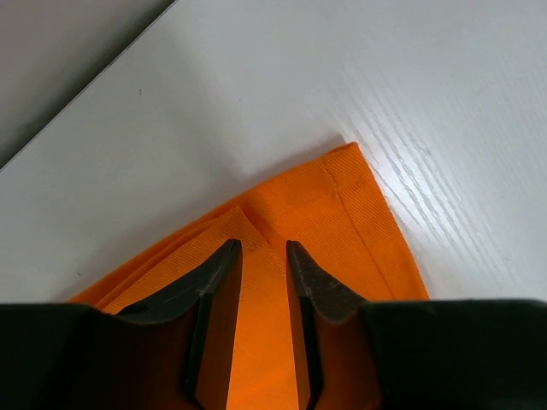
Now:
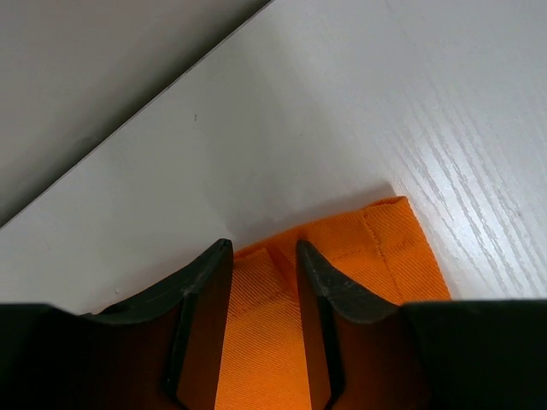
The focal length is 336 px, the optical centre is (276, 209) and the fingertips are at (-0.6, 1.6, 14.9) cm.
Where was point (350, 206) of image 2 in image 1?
[311, 155]
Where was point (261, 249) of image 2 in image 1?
[235, 207]
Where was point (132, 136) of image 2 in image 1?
[78, 116]
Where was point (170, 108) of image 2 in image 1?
[114, 86]
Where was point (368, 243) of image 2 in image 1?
[328, 188]
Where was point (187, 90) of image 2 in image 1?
[128, 67]
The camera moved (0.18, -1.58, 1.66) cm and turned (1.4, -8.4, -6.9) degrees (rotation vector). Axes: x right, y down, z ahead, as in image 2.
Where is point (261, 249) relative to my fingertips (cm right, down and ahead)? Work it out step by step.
Match in image 1: (235, 207)
Lens distortion: small
With the camera's turn undone = (235, 207) rotated by (-1.4, 8.4, 6.9) degrees = (284, 213)
Disparity in y = 213 - 249 = -36 px
Pixels from centre = 213 - 209 = 4 px
Depth = (focal length × move down - pixels from centre × move ahead) / disparity = (336 × (-1.58) - 4 × 1.66) / (-36) = (-530.88 - 6.64) / (-36) = -537.52 / (-36) = 14.9 cm
Right of the camera = (x - centre x) × depth / focal length = (261 - 276) × 14.9 / 336 = -0.7 cm
Down from the camera = (y - centre y) × depth / focal length = (249 - 209) × 14.9 / 336 = 1.8 cm
Offset = (right, down, depth) - fingertips = (-0.7, 1.8, 14.9) - (-0.6, 1.6, 14.9) = (-0.1, 0.2, 0.0) cm
Is that point where the fingertips would close? yes
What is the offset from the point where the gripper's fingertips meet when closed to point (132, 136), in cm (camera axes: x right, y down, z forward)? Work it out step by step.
Match in image 1: (78, 116)
Lens distortion: small
With the camera's turn undone = (78, 116) rotated by (-1.4, 8.4, 6.9) degrees = (151, 112)
Disparity in y = 112 - 136 = -24 px
Pixels from centre = 112 - 209 = -97 px
Depth = (focal length × move down - pixels from centre × move ahead) / disparity = (336 × (-1.58) - (-97) × 1.66) / (-24) = (-530.88 - (-161.02)) / (-24) = -369.86 / (-24) = 15.4 cm
Right of the camera = (x - centre x) × depth / focal length = (132 - 276) × 15.4 / 336 = -6.6 cm
Down from the camera = (y - centre y) × depth / focal length = (136 - 209) × 15.4 / 336 = -3.3 cm
Offset = (right, down, depth) - fingertips = (-6.6, -3.3, 15.4) - (-0.6, 1.6, 14.9) = (-6.0, -4.9, 0.5) cm
Is that point where the fingertips would close? no
